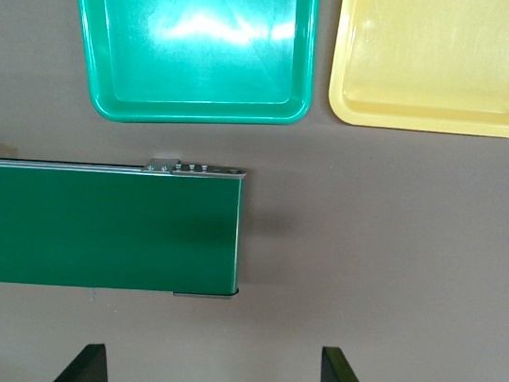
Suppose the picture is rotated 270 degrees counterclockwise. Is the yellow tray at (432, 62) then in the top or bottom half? bottom
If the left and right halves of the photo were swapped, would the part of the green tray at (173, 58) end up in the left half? no
